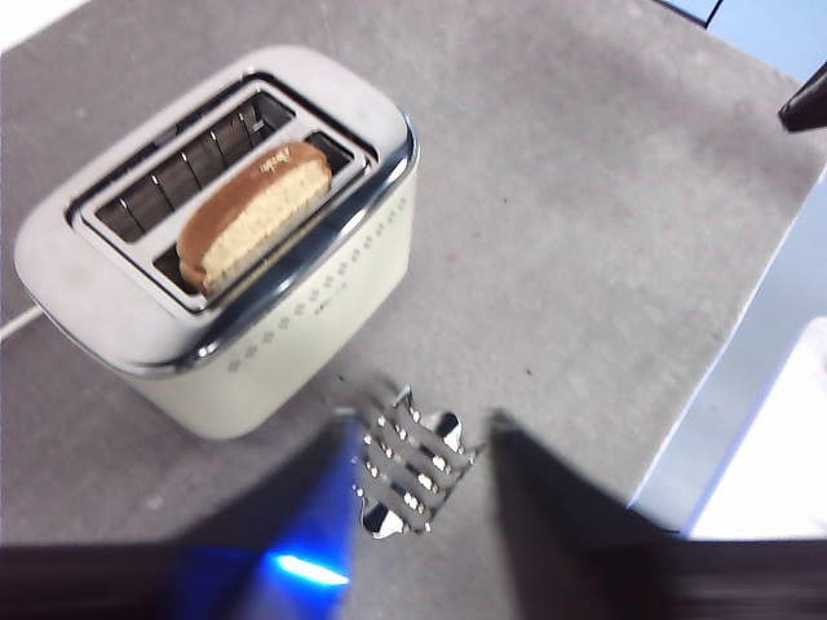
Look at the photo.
Operator: Hmm, which would you say is smaller in real life, the toaster or the bread?
Robot: the bread
Operator: Move the toaster, not the camera: which way, horizontally, gets it centred in the image?
Robot: right
Operator: In the frame, which way do you look from the toaster to find the bread: down or up?
Robot: up
Operator: Does the bread have to shift right or left so it's in the horizontal middle of the photo?
Robot: right
